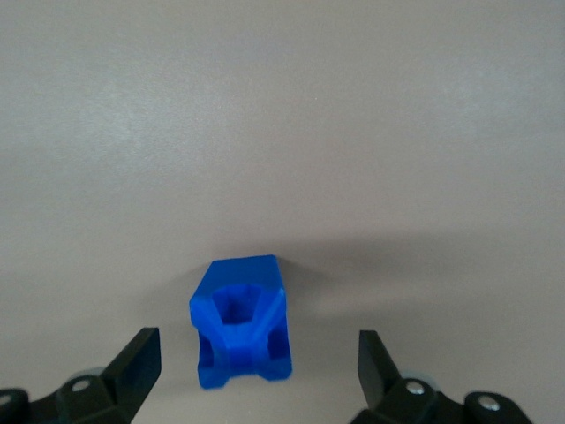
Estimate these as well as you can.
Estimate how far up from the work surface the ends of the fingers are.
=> The drop is 84 mm.
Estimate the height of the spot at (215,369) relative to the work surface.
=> It's 83 mm up.
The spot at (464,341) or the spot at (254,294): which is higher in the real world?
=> It's the spot at (254,294).
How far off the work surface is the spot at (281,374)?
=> Its height is 81 mm.
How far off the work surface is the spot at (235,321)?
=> It's 77 mm up.
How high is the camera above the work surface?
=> The camera is at 234 mm.
